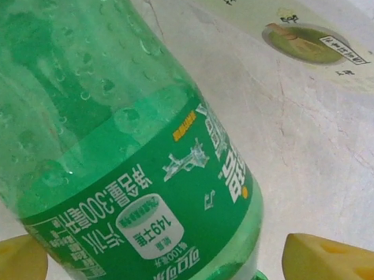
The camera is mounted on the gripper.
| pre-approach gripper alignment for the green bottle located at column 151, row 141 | Left by 0.3 centimetres / up by 4.2 centimetres. |
